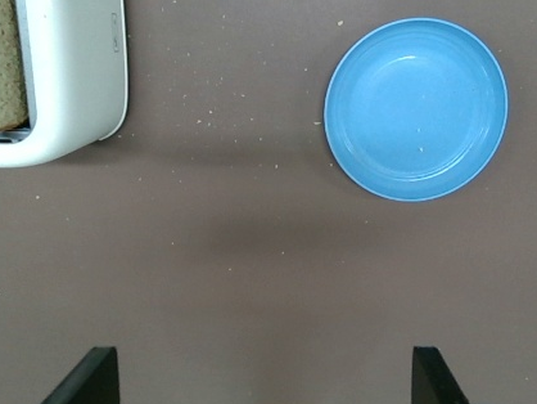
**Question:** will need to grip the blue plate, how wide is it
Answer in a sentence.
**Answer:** The span of the blue plate from edge to edge is 0.196 meters.

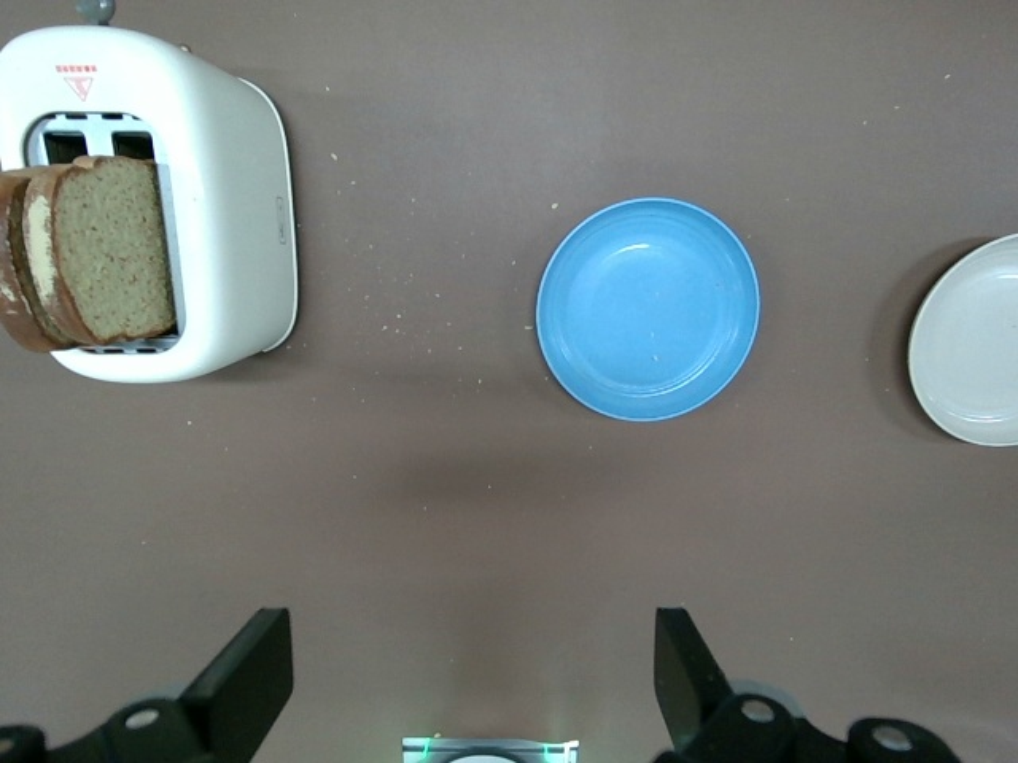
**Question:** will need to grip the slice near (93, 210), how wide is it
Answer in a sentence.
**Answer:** The span of the slice near (93, 210) from edge to edge is 0.083 meters.

